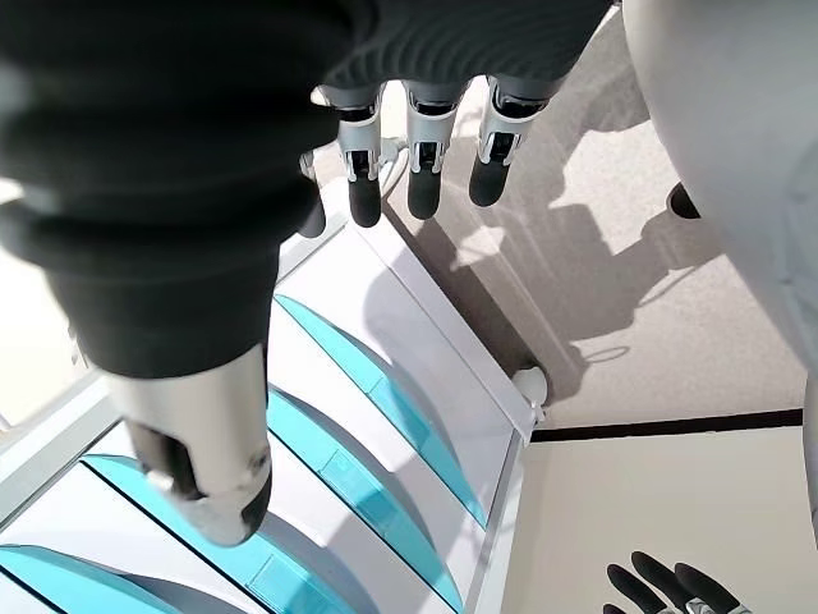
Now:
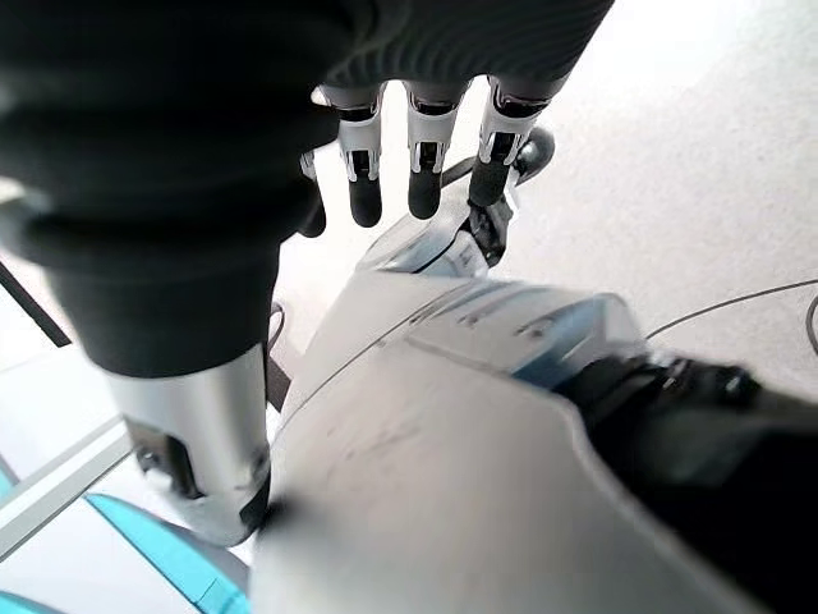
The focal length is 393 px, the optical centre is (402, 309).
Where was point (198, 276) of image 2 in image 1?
on the gripper
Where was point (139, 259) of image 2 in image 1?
on the gripper
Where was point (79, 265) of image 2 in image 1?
on the gripper
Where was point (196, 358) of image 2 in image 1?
on the gripper
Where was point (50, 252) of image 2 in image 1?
on the gripper
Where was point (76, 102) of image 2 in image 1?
on the gripper
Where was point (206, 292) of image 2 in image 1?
on the gripper
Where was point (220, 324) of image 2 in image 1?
on the gripper
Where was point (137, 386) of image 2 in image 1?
on the gripper
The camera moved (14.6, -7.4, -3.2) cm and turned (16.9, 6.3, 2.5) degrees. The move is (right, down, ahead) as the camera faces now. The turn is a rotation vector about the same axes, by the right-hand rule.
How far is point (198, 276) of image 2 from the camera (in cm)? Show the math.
In image 1: it moves with the camera, so can't triangulate
Estimated depth ≈ 4.9 cm
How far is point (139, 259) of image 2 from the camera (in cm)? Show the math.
In image 1: it moves with the camera, so can't triangulate
Estimated depth ≈ 4.4 cm
